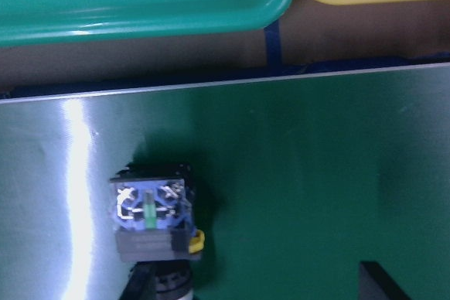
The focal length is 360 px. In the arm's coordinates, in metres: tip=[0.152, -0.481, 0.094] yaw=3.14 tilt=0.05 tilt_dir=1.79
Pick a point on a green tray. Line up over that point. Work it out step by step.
Green tray: pixel (35, 1)
Where the gripper would land: (249, 241)
Error right in the picture ≈ -0.128 m
Error up in the picture ≈ 0.139 m
Picture right, in the arm's axes = (cos(yaw), sin(yaw)) = (cos(3.14), sin(3.14)) = (-1.000, 0.002)
Picture up, in the arm's axes = (-sin(yaw), cos(yaw)) = (-0.002, -1.000)
Move = error right · picture right + error up · picture up = -0.128 · (-1.000, 0.002) + 0.139 · (-0.002, -1.000) = (0.128, -0.139) m
New position = tip + move = (0.152, -0.481) + (0.128, -0.139) = (0.280, -0.620) m
Distance to move = √(0.128² + (-0.139)²) = 0.189 m
Lined up before the move (within 0.02 m)? 0.189 ≥ 0.02, so no
